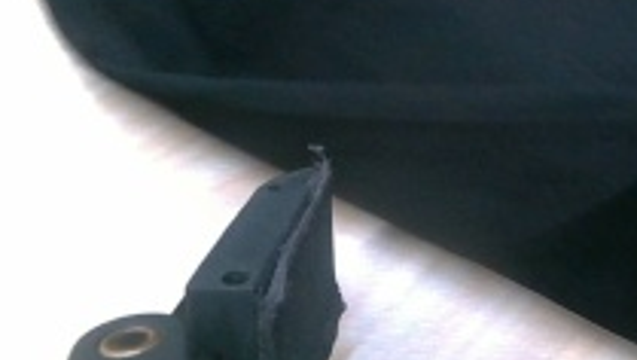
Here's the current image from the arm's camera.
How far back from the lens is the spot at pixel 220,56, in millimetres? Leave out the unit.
154
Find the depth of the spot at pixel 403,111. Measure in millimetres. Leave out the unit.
132
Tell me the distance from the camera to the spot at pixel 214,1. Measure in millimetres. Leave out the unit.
158
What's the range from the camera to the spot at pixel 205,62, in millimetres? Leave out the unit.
153
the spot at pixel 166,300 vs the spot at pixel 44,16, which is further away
spot at pixel 44,16
